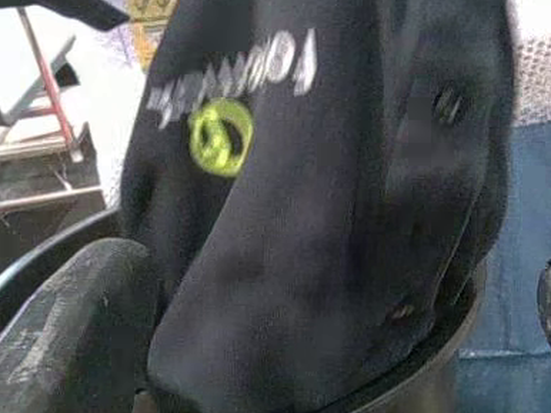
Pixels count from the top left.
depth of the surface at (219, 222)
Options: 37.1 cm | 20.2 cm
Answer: 20.2 cm
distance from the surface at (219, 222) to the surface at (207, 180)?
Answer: 2.0 cm
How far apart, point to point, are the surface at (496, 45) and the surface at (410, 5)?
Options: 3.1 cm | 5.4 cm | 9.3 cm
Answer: 3.1 cm
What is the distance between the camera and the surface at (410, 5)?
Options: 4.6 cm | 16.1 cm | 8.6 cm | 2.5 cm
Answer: 16.1 cm
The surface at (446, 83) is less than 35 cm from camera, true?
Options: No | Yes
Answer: Yes
